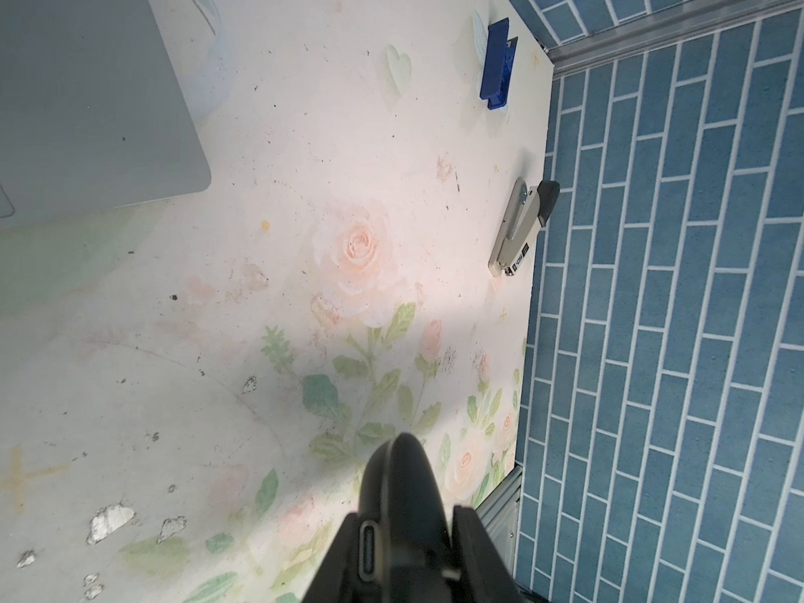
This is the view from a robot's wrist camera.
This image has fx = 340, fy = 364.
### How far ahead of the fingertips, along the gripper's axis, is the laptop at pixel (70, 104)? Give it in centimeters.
Still 11.7 cm.

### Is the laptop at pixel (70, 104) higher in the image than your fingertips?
Yes.

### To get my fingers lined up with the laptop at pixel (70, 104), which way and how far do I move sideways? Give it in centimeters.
My estimate is 15.5 cm left.

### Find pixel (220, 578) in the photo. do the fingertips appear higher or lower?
In the photo, the fingertips appear higher than pixel (220, 578).

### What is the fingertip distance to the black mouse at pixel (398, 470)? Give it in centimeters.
Close to 1.7 cm.

